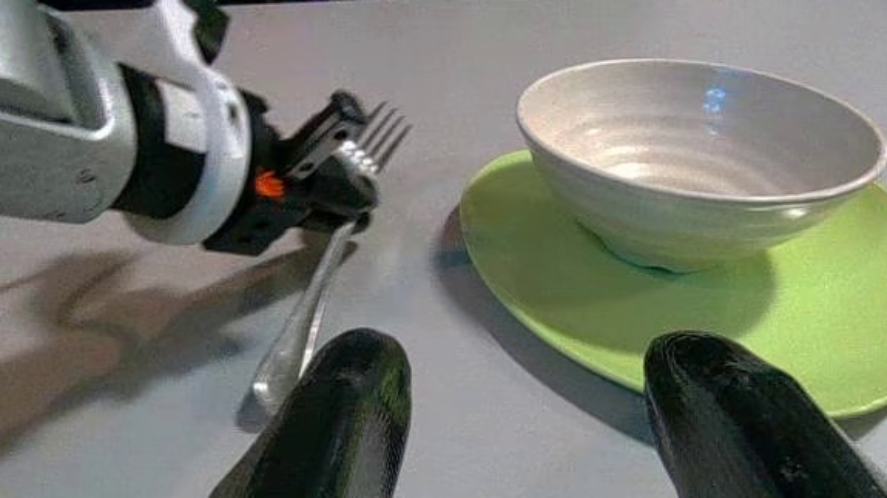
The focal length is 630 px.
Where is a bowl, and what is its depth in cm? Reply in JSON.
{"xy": [696, 165], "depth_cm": 33.0}
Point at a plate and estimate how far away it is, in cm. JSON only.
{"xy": [843, 304], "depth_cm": 26.8}
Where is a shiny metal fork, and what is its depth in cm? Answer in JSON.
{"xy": [284, 370], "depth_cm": 25.3}
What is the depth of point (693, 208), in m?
0.23
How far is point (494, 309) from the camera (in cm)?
28.0
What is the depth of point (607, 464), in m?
0.22
